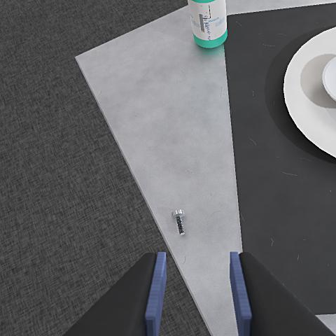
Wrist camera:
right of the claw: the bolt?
nope
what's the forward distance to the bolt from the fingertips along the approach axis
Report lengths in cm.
29.6 cm
